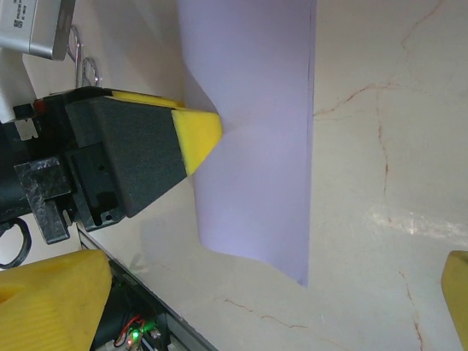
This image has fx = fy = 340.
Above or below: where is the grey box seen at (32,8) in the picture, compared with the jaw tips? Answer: above
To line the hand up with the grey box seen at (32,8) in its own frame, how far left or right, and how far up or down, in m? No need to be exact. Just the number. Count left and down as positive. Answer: 0.12, -0.06
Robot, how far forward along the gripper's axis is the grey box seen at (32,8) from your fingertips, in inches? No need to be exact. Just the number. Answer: 4
